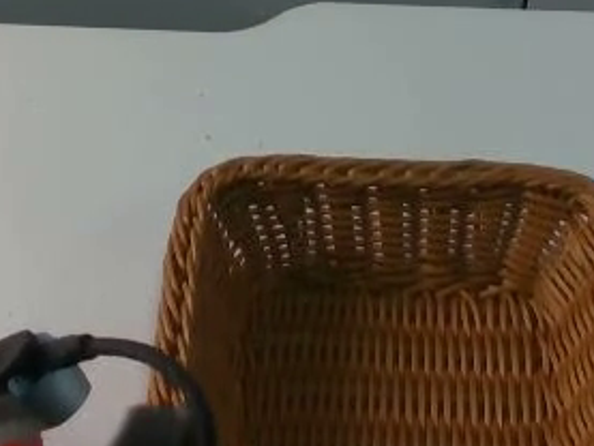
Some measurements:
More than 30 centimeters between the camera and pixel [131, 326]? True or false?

true

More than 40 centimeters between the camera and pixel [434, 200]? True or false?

true

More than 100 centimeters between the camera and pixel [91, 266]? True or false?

false

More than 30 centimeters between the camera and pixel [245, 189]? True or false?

true

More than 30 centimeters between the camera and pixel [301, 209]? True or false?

true

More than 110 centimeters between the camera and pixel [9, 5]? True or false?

false

